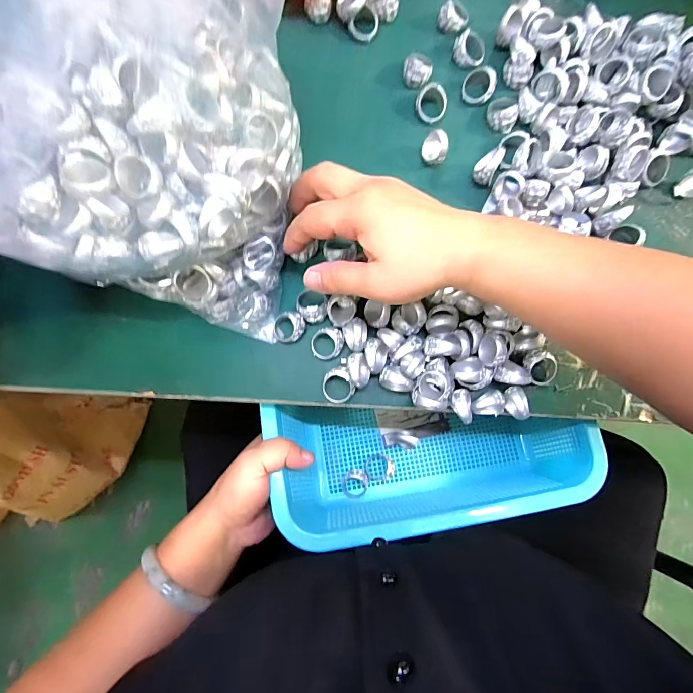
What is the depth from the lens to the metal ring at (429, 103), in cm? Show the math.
Opposite edges: (432, 81), (432, 125)
Physical span parallel to the image plane ≈ 3.5 cm
Span in the image = 125 - 81 = 44 px
Focal length ≈ 390 px
Distance from the camera = focal length * physical span / span in the image = 390 * 3.5 / 44 = 31.0 cm
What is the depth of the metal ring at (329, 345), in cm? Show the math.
Opposite edges: (327, 327), (327, 361)
Physical span parallel to the image plane ≈ 2.5 cm
Span in the image = 361 - 327 = 34 px
Distance from the camera = focal length * physical span / span in the image = 390 * 2.5 / 34 = 28.7 cm
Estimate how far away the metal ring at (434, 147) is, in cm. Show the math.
Opposite edges: (435, 128), (435, 165)
Physical span parallel to the image plane ≈ 2.9 cm
Span in the image = 165 - 128 = 37 px
Distance from the camera = focal length * physical span / span in the image = 390 * 2.9 / 37 = 30.6 cm
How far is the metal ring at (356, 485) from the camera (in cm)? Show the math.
Opposite edges: (355, 469), (355, 498)
Physical span parallel to the image plane ≈ 2.8 cm
Span in the image = 498 - 469 = 29 px
Distance from the camera = focal length * physical span / span in the image = 390 * 2.8 / 29 = 37.7 cm
